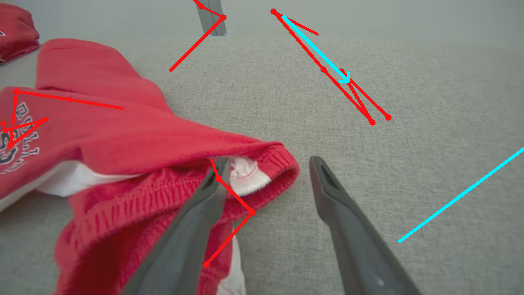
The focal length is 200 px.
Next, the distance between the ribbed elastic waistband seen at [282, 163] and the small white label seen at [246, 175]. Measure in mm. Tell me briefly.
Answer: Somewhere around 21 mm.
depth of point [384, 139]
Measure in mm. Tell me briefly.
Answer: 161 mm from the camera.
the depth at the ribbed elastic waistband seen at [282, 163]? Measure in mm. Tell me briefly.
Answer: 110 mm from the camera.
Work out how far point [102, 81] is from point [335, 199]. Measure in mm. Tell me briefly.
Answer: 205 mm
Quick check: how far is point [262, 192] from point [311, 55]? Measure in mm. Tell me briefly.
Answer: About 197 mm.
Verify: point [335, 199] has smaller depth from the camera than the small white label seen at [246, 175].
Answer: Yes.
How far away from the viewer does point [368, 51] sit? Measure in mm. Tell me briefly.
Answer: About 247 mm from the camera.
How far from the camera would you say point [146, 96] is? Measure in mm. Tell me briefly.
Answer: Depth: 164 mm.
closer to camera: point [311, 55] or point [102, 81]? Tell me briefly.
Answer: Closer: point [102, 81]
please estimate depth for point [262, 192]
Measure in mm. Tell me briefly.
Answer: It's 119 mm away.
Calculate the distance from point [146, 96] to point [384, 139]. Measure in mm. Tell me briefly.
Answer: approx 195 mm
